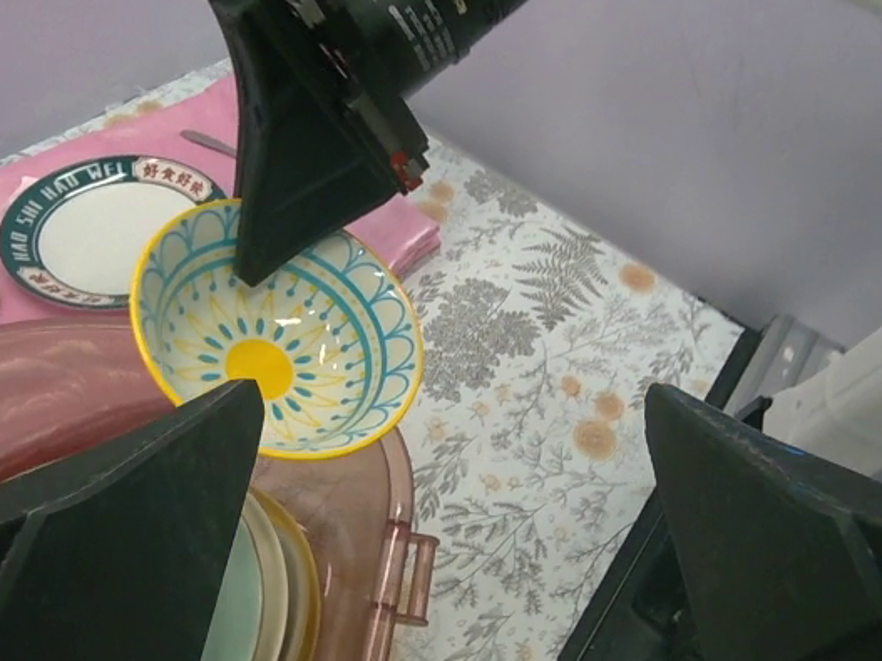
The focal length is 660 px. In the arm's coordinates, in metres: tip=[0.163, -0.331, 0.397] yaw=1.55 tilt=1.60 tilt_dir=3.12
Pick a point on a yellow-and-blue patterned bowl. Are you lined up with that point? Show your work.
Yellow-and-blue patterned bowl: pixel (327, 337)
Spot straight below the gripper: (354, 653)
Error right in the picture ~ -0.034 m
Error up in the picture ~ 0.115 m
Picture right, in the arm's axes = (cos(yaw), sin(yaw)) = (cos(1.55), sin(1.55)) = (0.021, 1.000)
Picture up, in the arm's axes = (-sin(yaw), cos(yaw)) = (-1.000, 0.021)
Move = error right * picture right + error up * picture up = -0.034 * (0.021, 1.000) + 0.115 * (-1.000, 0.021) = (-0.116, -0.032) m
Target = tip + move = (0.163, -0.331) + (-0.116, -0.032) = (0.047, -0.363) m
Length of the move = sqrt((-0.116)**2 + (-0.032)**2) = 0.120 m
Lined up (within 0.02 m)? 0.120 >= 0.02, so no
